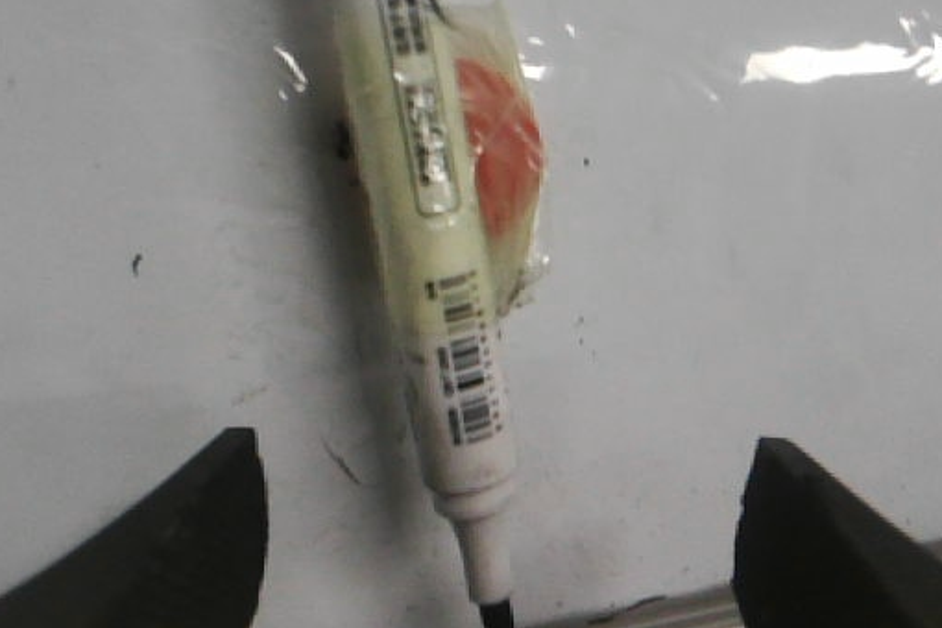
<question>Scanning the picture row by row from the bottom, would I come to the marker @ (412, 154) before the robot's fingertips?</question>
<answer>no</answer>
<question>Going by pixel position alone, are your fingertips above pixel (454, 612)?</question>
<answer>yes</answer>
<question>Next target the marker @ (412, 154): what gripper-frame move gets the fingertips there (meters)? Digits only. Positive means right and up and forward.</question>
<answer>-0.012, +0.040, +0.019</answer>
